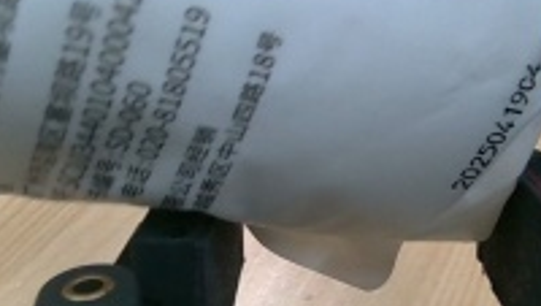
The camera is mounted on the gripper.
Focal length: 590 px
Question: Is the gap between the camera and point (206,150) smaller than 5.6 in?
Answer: Yes

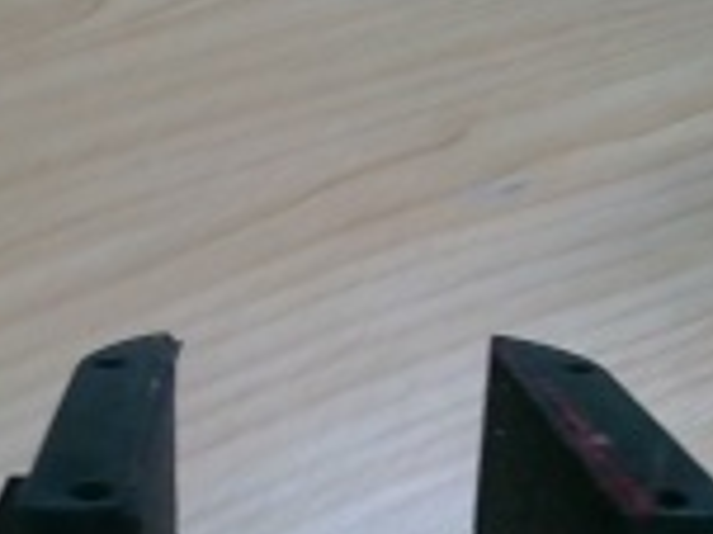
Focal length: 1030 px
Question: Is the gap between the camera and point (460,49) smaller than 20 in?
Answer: Yes

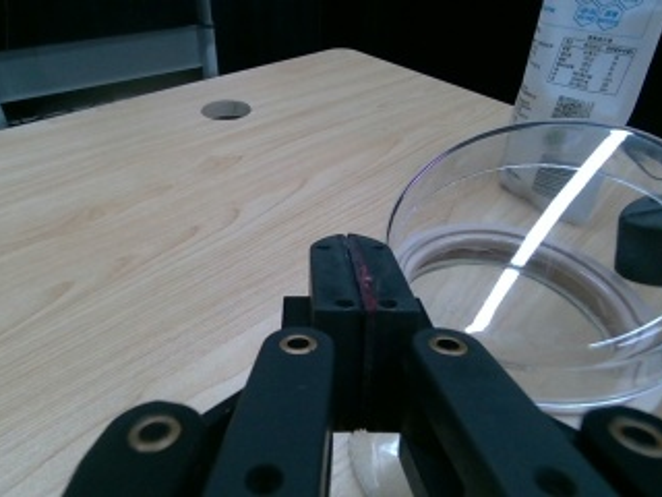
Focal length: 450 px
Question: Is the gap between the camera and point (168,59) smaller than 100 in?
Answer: Yes

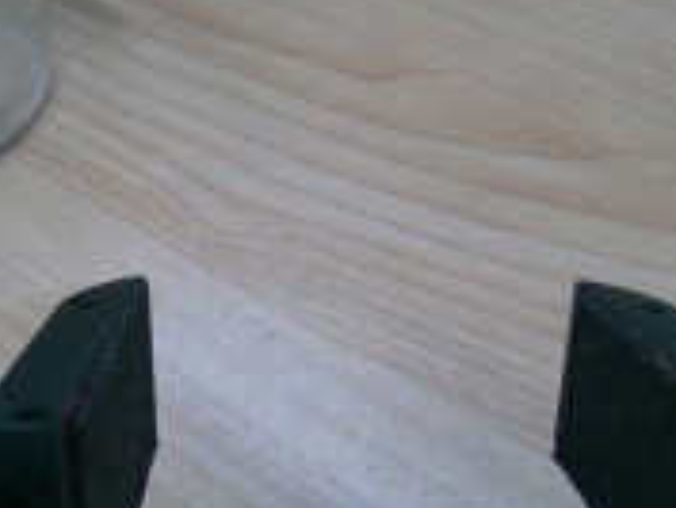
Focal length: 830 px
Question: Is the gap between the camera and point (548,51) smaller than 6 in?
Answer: No

